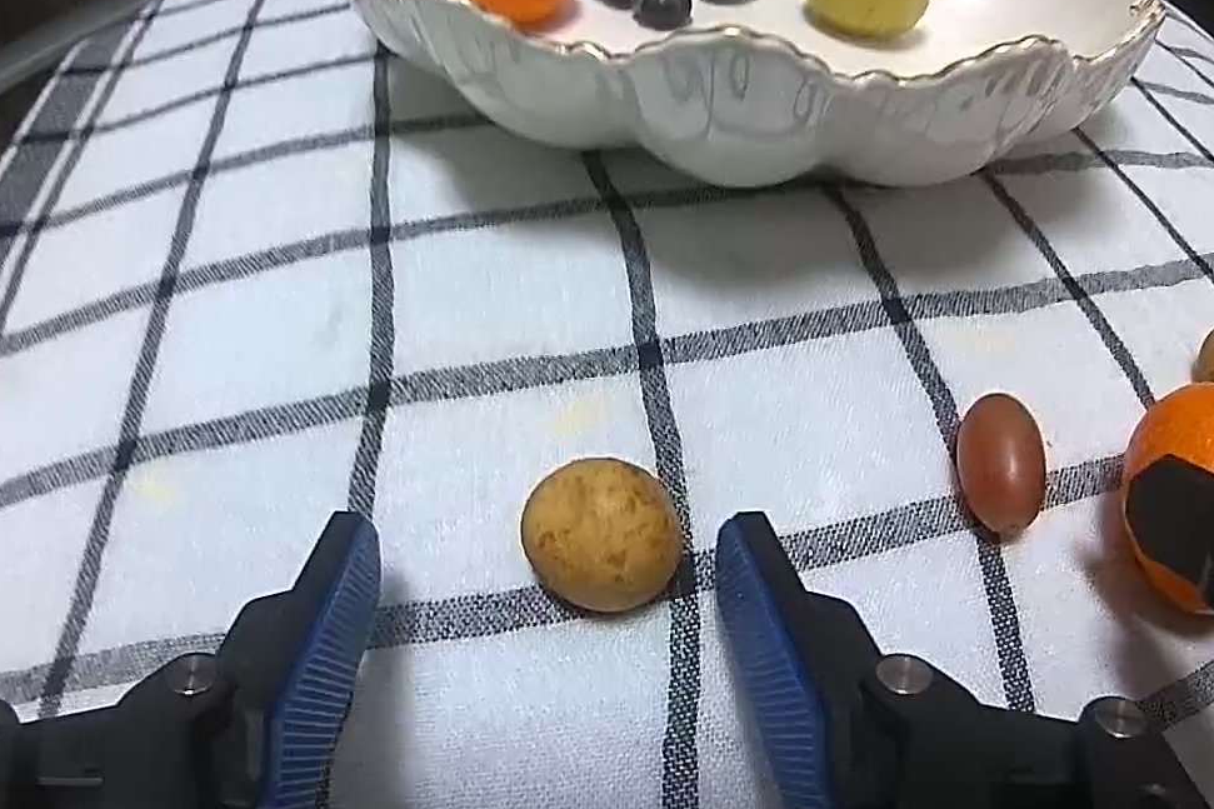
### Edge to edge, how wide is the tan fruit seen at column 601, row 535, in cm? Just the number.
2.6

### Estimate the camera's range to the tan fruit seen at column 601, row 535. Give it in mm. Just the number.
118

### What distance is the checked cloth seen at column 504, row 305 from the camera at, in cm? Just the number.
18.1

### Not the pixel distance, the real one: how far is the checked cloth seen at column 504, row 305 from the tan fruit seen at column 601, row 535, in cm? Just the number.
7.6

